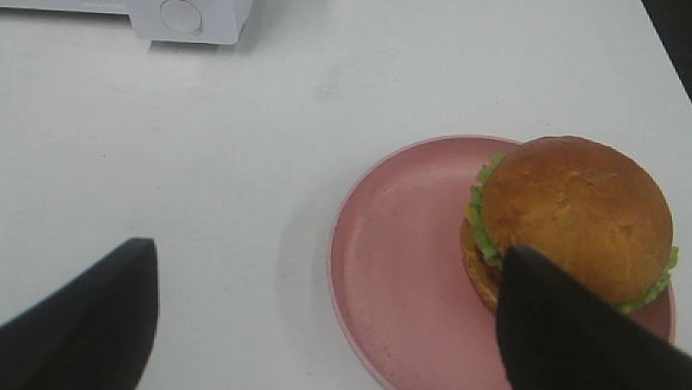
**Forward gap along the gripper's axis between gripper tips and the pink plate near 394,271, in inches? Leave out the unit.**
8.8

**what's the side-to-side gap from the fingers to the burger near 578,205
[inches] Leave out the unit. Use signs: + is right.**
+4.7

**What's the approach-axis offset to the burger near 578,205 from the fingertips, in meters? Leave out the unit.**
0.151

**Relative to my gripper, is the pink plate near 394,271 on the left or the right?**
right

